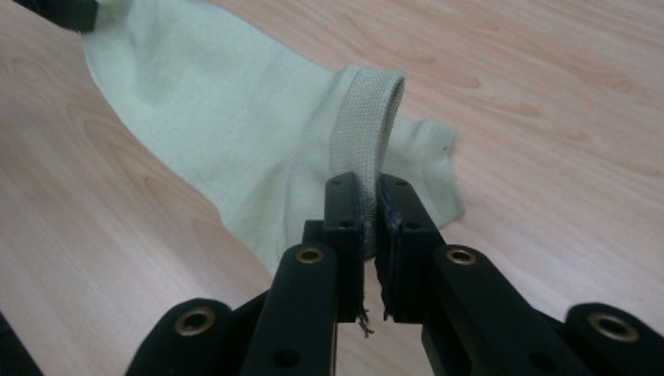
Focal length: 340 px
How far is the spot at (528, 52) from where the picture was taken? Use a full sentence.
Answer:
In camera coordinates, the spot at (528, 52) has a depth of 0.283m.
is the spot at (301, 304) closer than 0.1m to the camera
Write 1 for yes and 0 for no.
Answer:
1
Let me know whether the spot at (562, 135) is farther from the camera than 0.4m. Write 1 for yes and 0 for no.
Answer:
0
distance camera the spot at (644, 119)
Use a full sentence.
Answer:
In this image, the depth of the spot at (644, 119) is roughly 0.247m.
Can you see whether the spot at (545, 113) or the spot at (404, 21) is farther from the camera? Use a full sentence.
Answer:
Of the two, the spot at (545, 113) and the spot at (404, 21), the farther is the spot at (404, 21).
dist the spot at (301, 304) to the spot at (644, 119)? Use a full sentence.
Answer:
As the crow flies, the spot at (301, 304) to the spot at (644, 119) is 0.309m.
Give the depth of the spot at (566, 151) relative to the camera. Use a full sentence.
Answer:
From the look of it, the spot at (566, 151) is 0.242m from the camera.
How far is it from the spot at (562, 135) over to the spot at (545, 113)? Use a full sentence.
Answer:
The real-world distance between the spot at (562, 135) and the spot at (545, 113) is approximately 0.021m.
